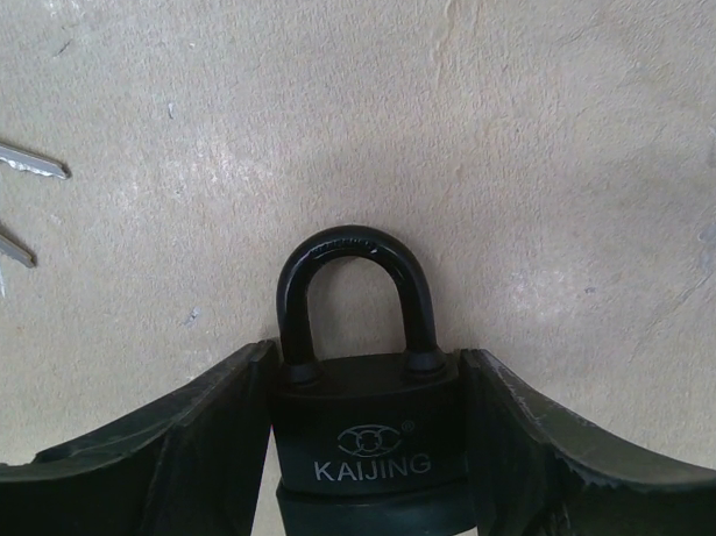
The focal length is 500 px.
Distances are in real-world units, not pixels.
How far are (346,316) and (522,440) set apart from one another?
77 millimetres

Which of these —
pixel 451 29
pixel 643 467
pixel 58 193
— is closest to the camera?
pixel 643 467

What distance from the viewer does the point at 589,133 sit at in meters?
0.13

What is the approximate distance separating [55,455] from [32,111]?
10.1 cm

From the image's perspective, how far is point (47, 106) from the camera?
0.451 feet

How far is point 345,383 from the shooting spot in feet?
0.45

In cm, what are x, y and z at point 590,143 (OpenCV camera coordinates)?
(6.2, -3.3, 12.8)

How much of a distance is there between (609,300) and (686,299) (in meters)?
0.02

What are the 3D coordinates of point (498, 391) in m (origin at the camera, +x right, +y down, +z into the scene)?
(0.029, 0.025, 0.101)

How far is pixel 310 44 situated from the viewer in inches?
5.00

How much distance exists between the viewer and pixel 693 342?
0.14 m

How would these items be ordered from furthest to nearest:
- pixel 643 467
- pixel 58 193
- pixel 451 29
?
pixel 58 193, pixel 451 29, pixel 643 467

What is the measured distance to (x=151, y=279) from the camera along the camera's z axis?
0.492 ft

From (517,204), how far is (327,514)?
0.325ft

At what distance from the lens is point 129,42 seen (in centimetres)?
13.1

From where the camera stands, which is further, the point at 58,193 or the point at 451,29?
the point at 58,193

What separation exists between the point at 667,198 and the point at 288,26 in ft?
0.36

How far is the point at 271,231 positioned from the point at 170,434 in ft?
0.23

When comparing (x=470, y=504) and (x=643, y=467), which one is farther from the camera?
(x=470, y=504)

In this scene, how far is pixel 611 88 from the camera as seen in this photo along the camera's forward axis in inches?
4.86

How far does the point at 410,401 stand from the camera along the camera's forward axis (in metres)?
0.13

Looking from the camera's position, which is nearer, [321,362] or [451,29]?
[451,29]

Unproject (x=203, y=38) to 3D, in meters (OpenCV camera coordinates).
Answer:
(-0.039, -0.058, 0.129)
